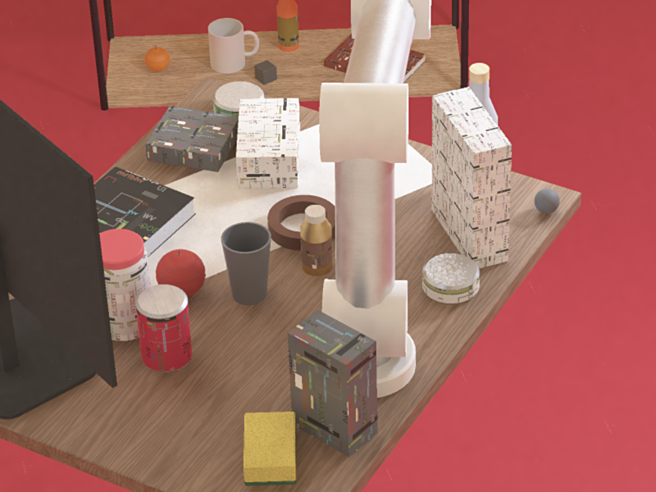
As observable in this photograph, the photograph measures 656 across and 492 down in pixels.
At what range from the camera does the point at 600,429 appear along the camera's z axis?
439.6cm

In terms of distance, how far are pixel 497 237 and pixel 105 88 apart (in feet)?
6.872

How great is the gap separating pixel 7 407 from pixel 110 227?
0.395 m

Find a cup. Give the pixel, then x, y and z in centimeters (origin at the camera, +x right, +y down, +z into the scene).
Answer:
(247, 261), at (-11.8, 2.2, 325.0)

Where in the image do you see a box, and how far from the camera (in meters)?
[471, 177], 3.264 meters

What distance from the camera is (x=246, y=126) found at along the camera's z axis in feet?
11.687

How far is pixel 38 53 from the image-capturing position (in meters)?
5.485

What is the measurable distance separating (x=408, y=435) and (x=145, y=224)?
3.760 feet

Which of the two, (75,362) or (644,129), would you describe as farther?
(644,129)

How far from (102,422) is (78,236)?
1.260ft

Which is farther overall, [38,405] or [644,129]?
[644,129]

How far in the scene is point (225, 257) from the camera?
3273mm

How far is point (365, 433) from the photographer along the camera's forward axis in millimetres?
3067

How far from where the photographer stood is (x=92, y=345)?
2960 millimetres

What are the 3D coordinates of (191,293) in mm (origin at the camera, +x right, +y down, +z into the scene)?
(-203, 70, 3306)

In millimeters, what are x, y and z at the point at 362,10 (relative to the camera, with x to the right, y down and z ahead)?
(51, -348, 3285)

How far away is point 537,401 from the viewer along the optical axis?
4.463 m

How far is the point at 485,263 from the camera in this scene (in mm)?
3365
